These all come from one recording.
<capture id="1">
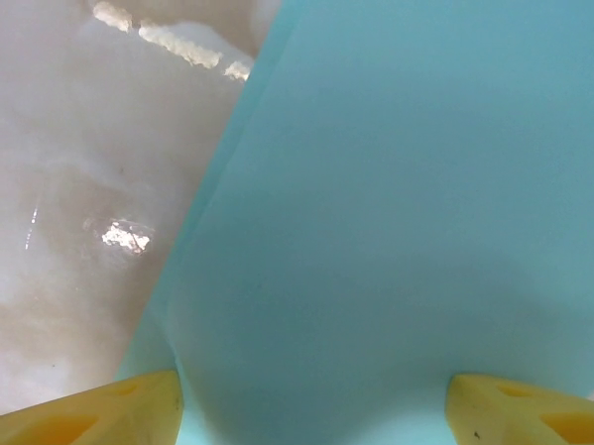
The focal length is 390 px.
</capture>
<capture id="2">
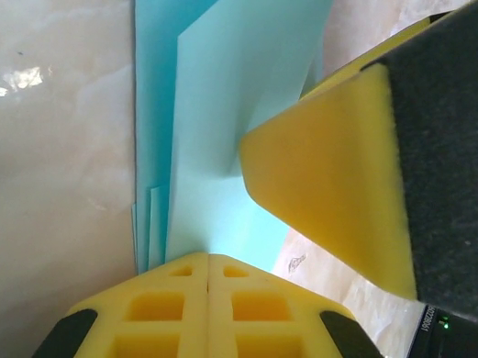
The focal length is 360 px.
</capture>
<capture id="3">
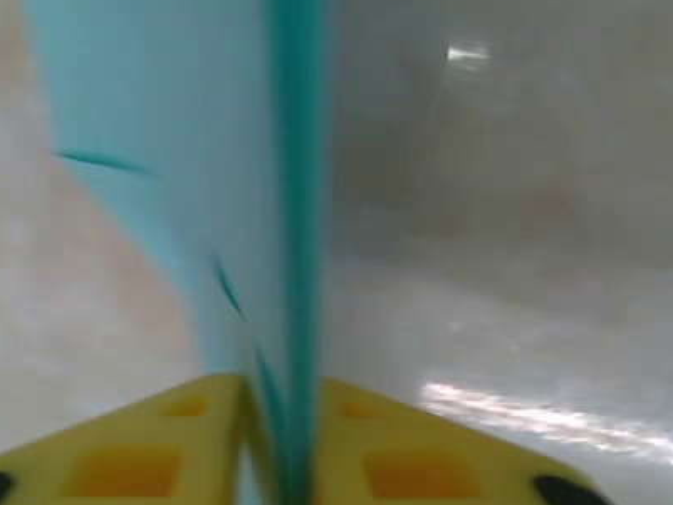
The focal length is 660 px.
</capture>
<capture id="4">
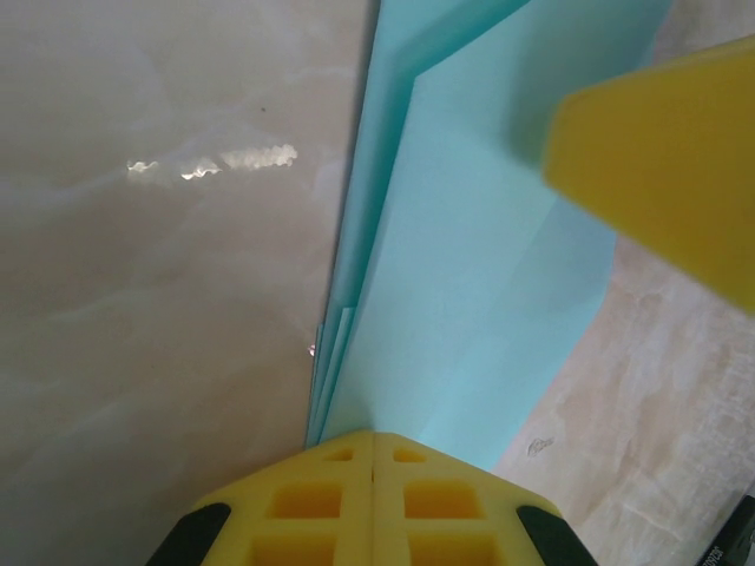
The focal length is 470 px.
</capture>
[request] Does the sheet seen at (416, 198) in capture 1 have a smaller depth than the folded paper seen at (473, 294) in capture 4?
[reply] yep
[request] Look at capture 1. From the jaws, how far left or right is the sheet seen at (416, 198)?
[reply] 0.018 meters right
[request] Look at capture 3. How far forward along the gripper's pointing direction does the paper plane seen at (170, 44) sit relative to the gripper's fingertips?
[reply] 0.048 meters
